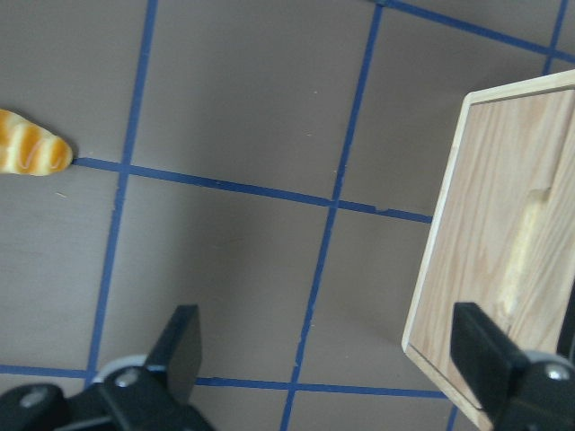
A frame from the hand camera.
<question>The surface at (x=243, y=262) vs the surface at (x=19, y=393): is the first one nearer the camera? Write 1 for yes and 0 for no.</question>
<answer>0</answer>
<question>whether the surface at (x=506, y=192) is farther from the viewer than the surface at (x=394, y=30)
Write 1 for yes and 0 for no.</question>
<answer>0</answer>
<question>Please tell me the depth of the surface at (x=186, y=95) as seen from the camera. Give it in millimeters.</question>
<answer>449</answer>
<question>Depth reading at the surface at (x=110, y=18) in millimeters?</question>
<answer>422</answer>
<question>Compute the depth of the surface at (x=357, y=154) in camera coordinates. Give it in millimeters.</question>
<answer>498</answer>
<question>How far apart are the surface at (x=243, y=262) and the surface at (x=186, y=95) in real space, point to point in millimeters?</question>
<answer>196</answer>
